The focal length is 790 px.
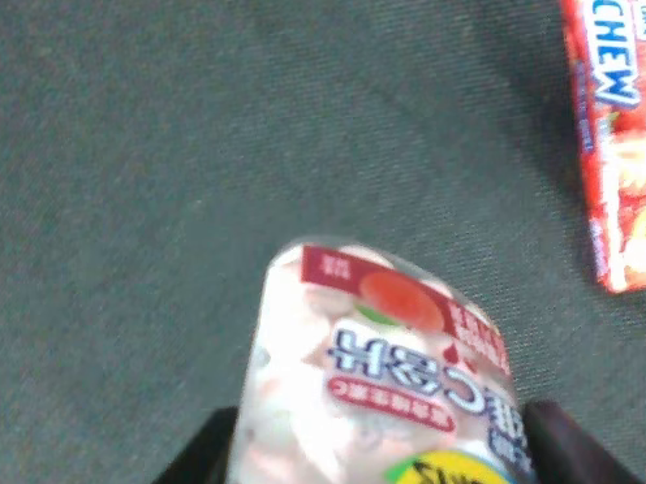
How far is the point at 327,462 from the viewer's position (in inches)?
3.43

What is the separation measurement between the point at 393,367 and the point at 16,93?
0.23 meters

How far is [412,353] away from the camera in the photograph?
0.10 meters

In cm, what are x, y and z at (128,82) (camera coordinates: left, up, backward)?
(6.8, 5.6, -28.3)

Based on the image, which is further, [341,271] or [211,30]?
[211,30]

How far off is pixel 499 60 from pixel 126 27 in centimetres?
12.8

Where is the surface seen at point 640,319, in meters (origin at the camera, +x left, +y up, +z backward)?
(-0.115, -0.028, -0.285)

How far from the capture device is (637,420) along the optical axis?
0.29 meters

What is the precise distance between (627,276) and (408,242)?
0.08m

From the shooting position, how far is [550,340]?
289 mm

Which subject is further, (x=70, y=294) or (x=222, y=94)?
(x=70, y=294)

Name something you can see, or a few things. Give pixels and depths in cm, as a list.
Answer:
- red candy roll [627, 121]: 25.4 cm

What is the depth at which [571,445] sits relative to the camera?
0.10 meters

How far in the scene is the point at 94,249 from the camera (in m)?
0.30

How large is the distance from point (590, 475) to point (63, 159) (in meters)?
0.24

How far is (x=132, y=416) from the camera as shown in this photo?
31.0cm

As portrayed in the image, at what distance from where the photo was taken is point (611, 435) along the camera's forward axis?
11.62 inches

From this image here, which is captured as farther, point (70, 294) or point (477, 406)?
point (70, 294)
